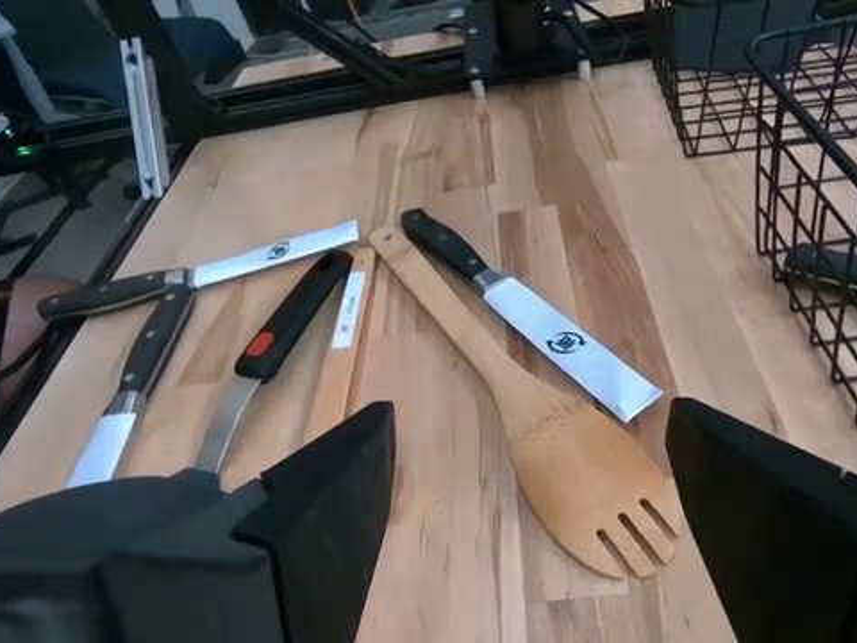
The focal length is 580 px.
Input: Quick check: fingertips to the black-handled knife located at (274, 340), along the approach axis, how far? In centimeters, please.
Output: ~22.7 centimeters.
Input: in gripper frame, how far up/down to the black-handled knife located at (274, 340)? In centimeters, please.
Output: 7.7 centimeters down.
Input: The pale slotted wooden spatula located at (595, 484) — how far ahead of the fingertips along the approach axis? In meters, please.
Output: ~0.132 meters.
